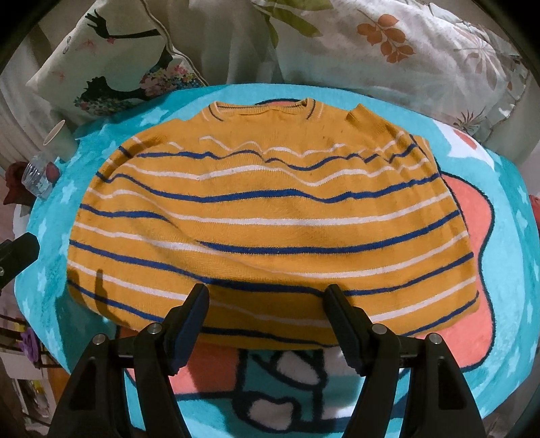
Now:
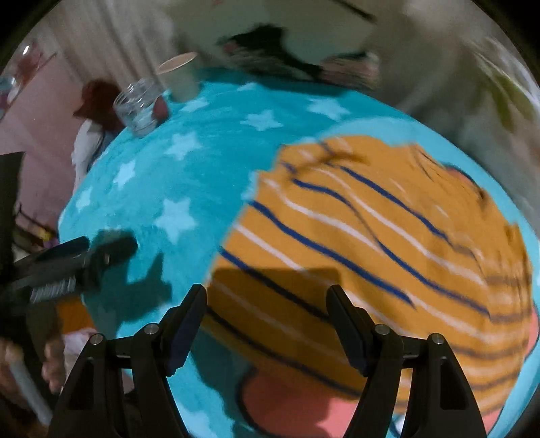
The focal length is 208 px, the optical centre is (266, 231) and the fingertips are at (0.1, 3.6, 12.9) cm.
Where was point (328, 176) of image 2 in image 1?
[123, 166]
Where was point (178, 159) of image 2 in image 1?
[66, 204]
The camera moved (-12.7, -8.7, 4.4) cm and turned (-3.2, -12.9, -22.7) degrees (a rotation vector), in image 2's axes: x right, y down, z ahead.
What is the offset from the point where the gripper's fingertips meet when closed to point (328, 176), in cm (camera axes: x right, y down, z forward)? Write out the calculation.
In image 1: (123, 166)
Lens distortion: too large to triangulate
Depth ≈ 16.2 cm
Right of the camera ≈ 5.1 cm
Down from the camera ≈ -4.6 cm
From the fingertips = (right, down, depth) - fingertips = (5.1, -4.6, 16.2) - (0.1, 3.6, 12.9) = (5.0, -8.2, 3.3) cm
Would closing now pinch that exact spot? no
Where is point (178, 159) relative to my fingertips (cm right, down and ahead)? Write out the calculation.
In image 1: (66, 204)
Lens distortion: too large to triangulate
Depth ≈ 25.0 cm
Right of the camera ≈ -12.0 cm
Down from the camera ≈ -9.8 cm
From the fingertips = (right, down, depth) - fingertips = (-12.0, -9.8, 25.0) - (0.1, 3.6, 12.9) = (-12.1, -13.4, 12.1) cm
Would closing now pinch that exact spot? no
